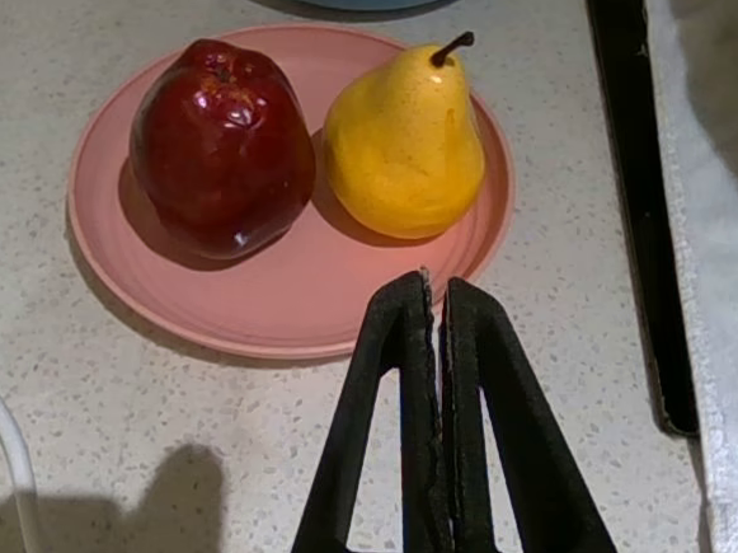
- Find the true width of the yellow pear. Answer in a sentence.
- Side to side, the width of the yellow pear is about 6.1 centimetres.
- To pick up the red apple, how wide is it across? Answer in a sentence.
- The true width of the red apple is 6.4 centimetres.
